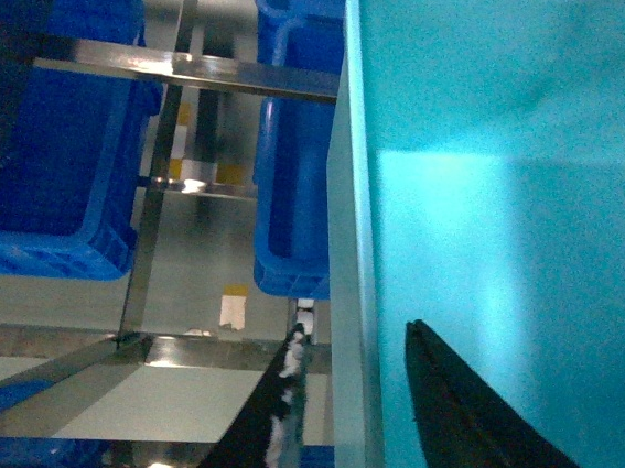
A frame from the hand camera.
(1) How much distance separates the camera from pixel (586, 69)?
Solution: Approximately 166 millimeters.
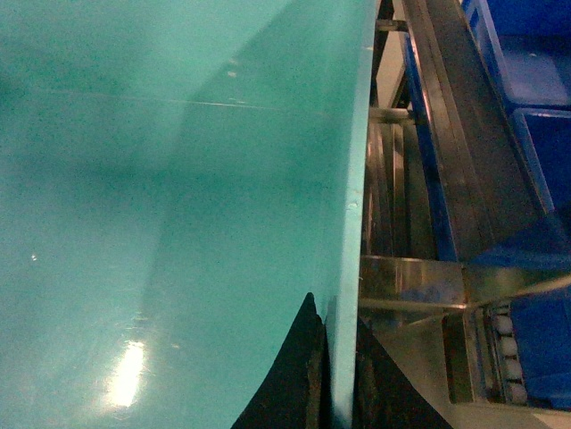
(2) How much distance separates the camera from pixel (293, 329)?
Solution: Approximately 81 millimeters.
